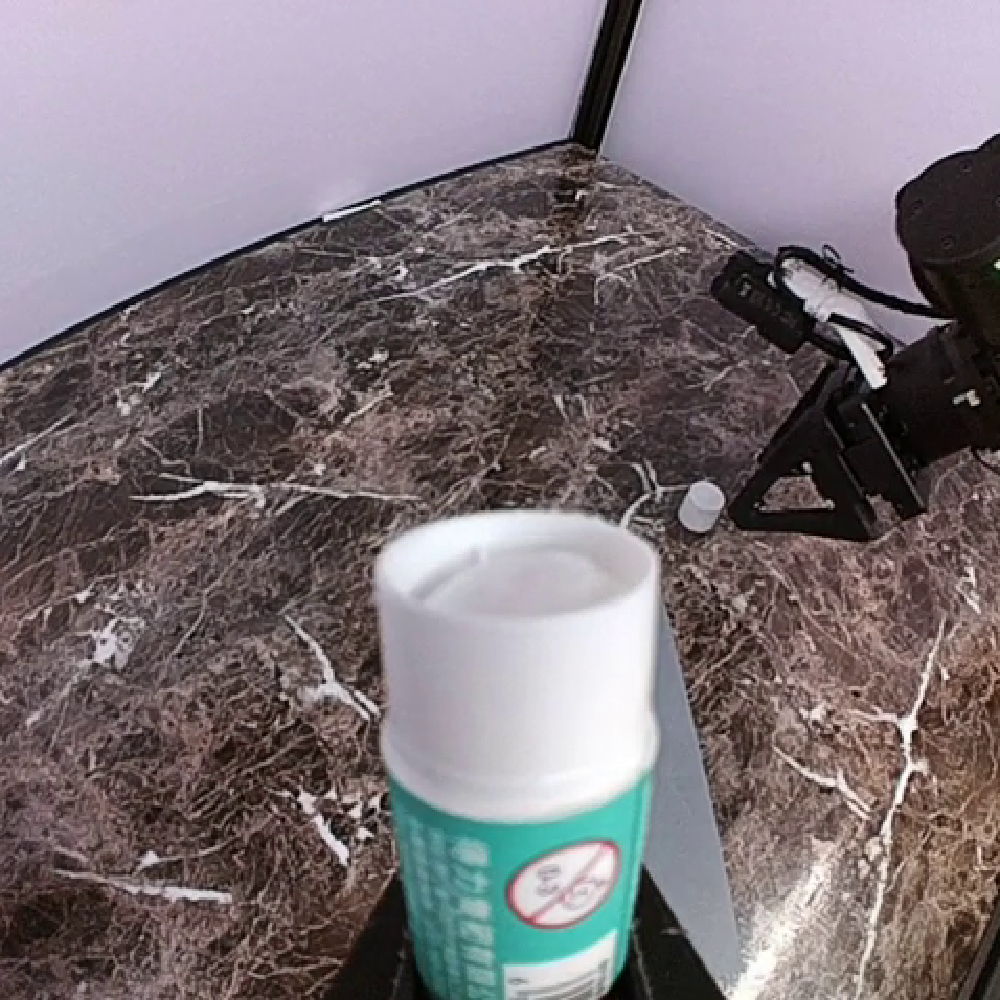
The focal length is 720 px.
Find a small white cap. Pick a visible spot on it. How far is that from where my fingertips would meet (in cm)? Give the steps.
Where the fingertips would meet: at (520, 886), depth: about 9.2 cm
Small white cap: at (703, 501), depth: about 42.6 cm
Ahead = object depth - fingertip depth = 42.6 - 9.2 = 33.4 cm
Right of the fingertips: about 12.0 cm
Down from the fingertips: about -5.7 cm
Straight-line distance = sqrt(ahead^2 + right^2 + down^2) = sqrt(33.4^2 + 12.0^2 + (-5.7)^2) = 35.9 cm
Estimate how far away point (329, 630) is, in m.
0.35
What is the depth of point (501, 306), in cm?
54.6
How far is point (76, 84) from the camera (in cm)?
36.0
